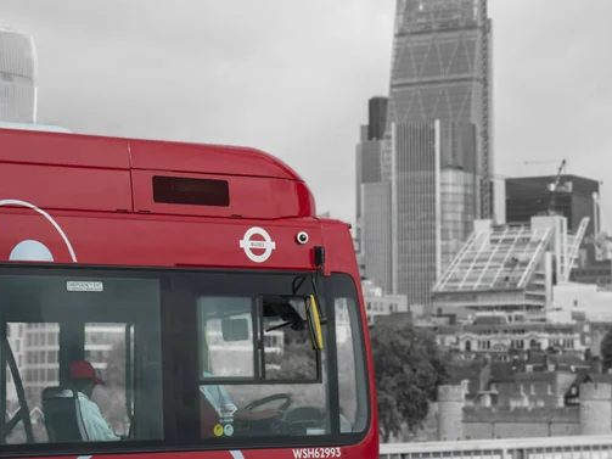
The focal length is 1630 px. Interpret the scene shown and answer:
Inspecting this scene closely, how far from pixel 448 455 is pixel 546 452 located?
122 cm

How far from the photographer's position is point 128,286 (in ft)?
36.9

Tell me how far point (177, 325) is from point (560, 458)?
8.96 meters

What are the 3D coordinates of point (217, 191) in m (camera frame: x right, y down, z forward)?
(-0.65, -0.27, 11.91)

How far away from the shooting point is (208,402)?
448 inches

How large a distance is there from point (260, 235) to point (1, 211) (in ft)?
6.60

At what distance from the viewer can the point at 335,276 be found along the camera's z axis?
12.2 metres

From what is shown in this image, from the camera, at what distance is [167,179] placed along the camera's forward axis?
38.3 feet

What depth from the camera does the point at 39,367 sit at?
10769 millimetres

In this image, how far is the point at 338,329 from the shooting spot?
12077 millimetres

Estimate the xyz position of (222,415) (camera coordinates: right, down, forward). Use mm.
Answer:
(-588, 1304, 11457)

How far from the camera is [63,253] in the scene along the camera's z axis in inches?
435

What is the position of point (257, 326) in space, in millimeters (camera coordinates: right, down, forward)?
(-344, 689, 11565)

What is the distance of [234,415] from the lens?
37.7 feet

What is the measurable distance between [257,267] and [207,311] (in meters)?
0.56

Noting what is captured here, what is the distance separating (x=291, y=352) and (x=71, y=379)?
6.27ft

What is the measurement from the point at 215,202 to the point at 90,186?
100 cm

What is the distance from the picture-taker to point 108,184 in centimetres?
1142
